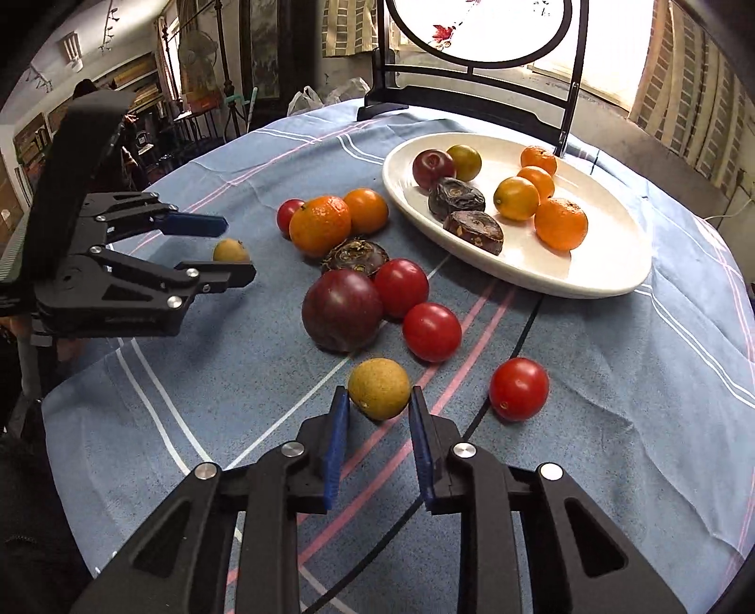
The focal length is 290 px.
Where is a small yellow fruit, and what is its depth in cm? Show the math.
Location: (378, 382)
Opposite edges: (358, 365), (402, 409)
Size in pixels = sqrt((402 - 358)^2 + (409 - 365)^2) = 62 px
Physical size: about 2.5 cm
Depth = focal length * physical size / size in pixels = 290 * 2.5 / 62 = 11.7 cm
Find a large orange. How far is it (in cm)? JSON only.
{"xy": [321, 225], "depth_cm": 17.0}
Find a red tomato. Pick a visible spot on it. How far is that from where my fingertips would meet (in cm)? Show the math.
Where the fingertips would meet: pixel (382, 401), depth: about 12.9 cm
Red tomato: pixel (431, 329), depth: about 13.6 cm
Ahead = object depth - fingertip depth = 13.6 - 12.9 = 0.7 cm
Right of the fingertips: about 2.3 cm
Down from the fingertips: about -3.3 cm
Distance = sqrt(ahead^2 + right^2 + down^2) = sqrt(0.7^2 + 2.3^2 + (-3.3)^2) = 4.1 cm
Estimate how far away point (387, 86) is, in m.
0.419
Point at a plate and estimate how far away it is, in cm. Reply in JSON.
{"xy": [612, 263], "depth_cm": 18.3}
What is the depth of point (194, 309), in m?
0.168
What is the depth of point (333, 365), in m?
0.146
